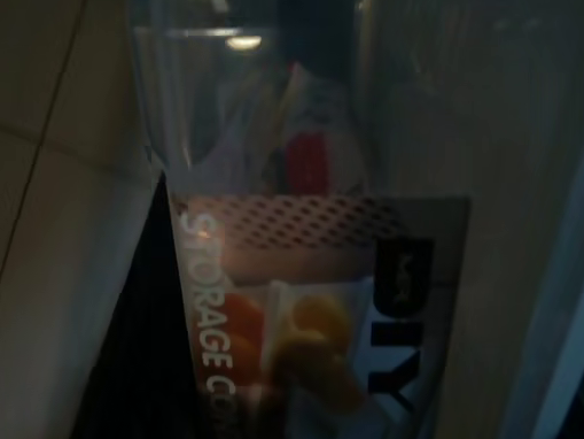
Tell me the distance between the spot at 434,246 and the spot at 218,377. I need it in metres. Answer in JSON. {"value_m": 0.035}
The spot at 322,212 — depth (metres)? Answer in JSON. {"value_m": 0.062}
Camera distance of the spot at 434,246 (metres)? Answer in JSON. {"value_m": 0.062}
